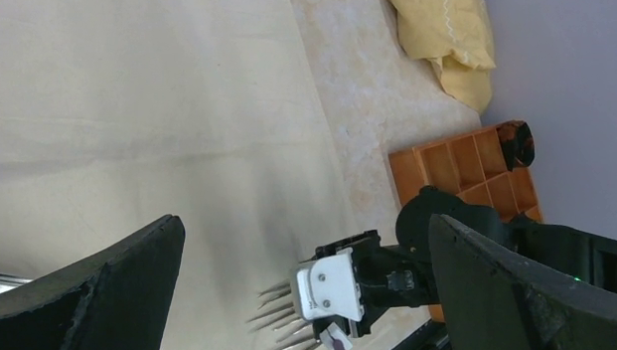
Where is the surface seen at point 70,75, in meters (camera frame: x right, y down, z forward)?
(-0.220, -0.092, 0.388)

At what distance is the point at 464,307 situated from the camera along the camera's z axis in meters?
0.12

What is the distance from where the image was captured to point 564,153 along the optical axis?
2.713 ft

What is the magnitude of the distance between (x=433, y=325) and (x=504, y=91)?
1.660ft

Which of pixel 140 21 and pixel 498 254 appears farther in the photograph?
pixel 140 21

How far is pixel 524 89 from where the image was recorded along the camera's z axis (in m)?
0.85

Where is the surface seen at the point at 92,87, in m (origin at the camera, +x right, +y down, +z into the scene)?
(-0.203, -0.082, 0.398)

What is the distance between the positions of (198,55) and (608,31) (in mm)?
698

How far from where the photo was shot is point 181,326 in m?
0.41

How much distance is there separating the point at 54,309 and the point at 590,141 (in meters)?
0.92

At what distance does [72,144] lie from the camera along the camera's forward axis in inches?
14.93

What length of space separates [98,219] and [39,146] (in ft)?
0.26

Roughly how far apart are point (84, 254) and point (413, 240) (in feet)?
0.92

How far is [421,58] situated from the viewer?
2.335ft

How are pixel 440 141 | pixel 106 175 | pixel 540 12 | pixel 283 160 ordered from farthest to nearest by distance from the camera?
pixel 540 12, pixel 440 141, pixel 283 160, pixel 106 175

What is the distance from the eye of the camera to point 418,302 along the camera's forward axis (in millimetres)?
377

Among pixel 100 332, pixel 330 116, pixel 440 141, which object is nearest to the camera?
pixel 100 332

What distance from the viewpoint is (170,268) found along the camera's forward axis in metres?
0.14

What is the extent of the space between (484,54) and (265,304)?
57.6cm

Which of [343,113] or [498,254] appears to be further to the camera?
[343,113]

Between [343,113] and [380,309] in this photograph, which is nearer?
[380,309]

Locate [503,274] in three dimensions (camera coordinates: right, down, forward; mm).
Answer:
(42, 21, 93)

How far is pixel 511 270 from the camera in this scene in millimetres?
92
